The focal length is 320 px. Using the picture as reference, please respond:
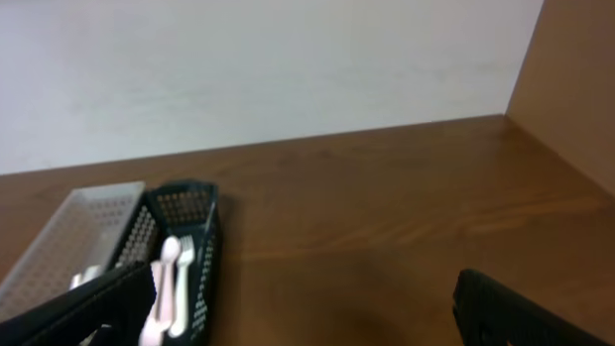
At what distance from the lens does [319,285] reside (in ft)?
1.49

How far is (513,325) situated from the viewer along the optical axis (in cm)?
7.0

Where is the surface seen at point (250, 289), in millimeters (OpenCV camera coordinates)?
(-81, 167, 457)

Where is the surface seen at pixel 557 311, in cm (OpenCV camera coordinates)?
(31.1, 17.2, 40.1)

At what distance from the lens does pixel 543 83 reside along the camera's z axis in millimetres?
677

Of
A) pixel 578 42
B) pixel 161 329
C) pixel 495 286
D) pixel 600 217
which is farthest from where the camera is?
pixel 578 42

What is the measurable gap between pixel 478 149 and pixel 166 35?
67.5 centimetres

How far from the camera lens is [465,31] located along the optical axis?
66.6cm

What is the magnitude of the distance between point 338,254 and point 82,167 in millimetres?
647

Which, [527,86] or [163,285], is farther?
[527,86]

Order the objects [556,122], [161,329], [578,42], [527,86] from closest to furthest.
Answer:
[161,329] < [578,42] < [556,122] < [527,86]

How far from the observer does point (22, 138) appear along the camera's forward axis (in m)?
0.69

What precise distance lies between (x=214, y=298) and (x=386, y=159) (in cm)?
43.3

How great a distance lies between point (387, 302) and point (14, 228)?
682mm

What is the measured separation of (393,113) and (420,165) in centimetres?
16.3

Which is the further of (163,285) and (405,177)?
(405,177)

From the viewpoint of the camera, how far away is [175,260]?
493 mm

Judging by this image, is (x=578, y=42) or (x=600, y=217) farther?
(x=578, y=42)

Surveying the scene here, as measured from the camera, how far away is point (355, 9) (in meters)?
0.62

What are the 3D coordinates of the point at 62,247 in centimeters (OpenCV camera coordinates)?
(-36.9, 11.2, 47.4)

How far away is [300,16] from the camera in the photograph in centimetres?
61.1

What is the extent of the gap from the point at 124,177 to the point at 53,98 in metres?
0.21

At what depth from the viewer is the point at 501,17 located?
2.153 feet
